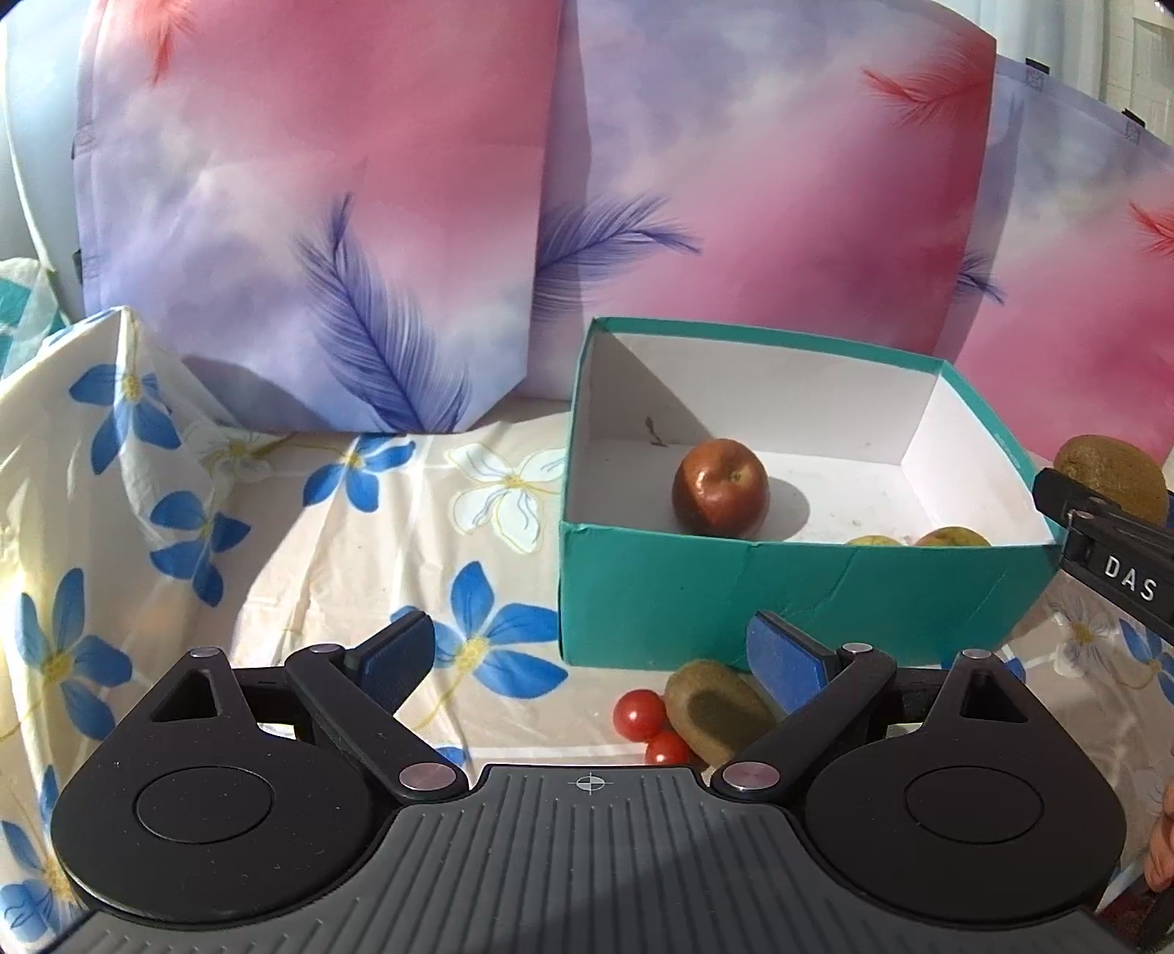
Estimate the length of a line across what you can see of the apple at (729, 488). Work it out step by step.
Physical size ~ 6.2 cm
Edges: (673, 482), (768, 493)
Size in pixels = sqrt((768 - 673)**2 + (493 - 482)**2) = 96 px
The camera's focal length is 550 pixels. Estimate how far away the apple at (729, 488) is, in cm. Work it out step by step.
Distance = focal length * physical size / size in pixels = 550 * 6.2 / 96 = 35.5 cm
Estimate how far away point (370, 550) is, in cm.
34.2
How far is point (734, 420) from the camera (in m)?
0.41
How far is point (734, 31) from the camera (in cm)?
28.4
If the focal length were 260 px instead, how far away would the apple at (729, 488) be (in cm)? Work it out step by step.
Distance = focal length * physical size / size in pixels = 260 * 6.2 / 96 = 16.8 cm
